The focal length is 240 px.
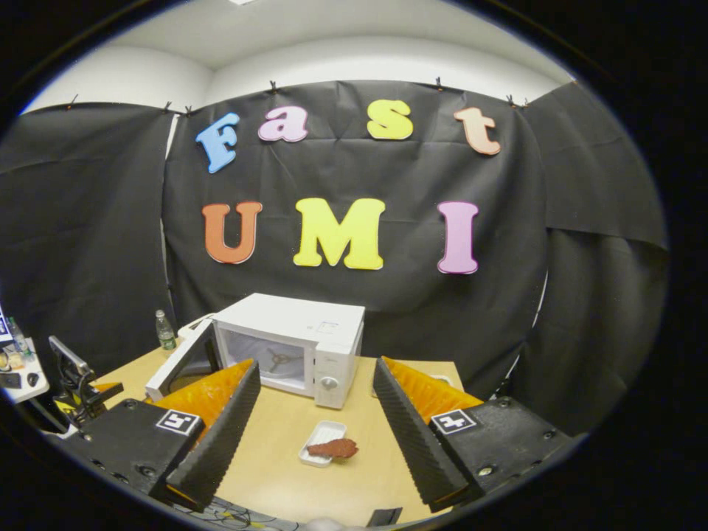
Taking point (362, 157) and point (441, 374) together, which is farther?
point (362, 157)

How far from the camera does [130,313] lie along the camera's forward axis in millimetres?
709

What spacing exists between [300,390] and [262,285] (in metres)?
0.568

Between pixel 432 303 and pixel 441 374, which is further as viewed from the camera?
pixel 432 303

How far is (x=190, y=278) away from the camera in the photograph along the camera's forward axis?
97.4cm

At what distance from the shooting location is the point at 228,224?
0.937 meters

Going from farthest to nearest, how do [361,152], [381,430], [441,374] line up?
[361,152]
[441,374]
[381,430]

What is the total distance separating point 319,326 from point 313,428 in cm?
31.4

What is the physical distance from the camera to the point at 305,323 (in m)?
0.610

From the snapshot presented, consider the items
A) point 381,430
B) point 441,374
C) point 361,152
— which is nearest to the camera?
point 381,430

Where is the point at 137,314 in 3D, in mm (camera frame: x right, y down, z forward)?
(-1015, 268, 746)

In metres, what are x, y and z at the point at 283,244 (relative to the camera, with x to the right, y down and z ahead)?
(-0.288, -0.100, 0.937)

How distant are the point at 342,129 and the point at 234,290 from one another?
949 mm

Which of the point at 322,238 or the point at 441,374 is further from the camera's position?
the point at 322,238

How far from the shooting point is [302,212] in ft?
3.036

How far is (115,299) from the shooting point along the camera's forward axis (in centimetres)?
63.1

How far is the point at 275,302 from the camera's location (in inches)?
29.24

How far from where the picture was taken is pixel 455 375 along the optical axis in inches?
27.87

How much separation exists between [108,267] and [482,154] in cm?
170.6

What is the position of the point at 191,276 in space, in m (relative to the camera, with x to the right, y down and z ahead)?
(-0.797, 0.062, 0.964)

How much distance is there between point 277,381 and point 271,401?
0.072m

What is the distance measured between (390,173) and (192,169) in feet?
3.177

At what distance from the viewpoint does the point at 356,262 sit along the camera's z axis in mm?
932
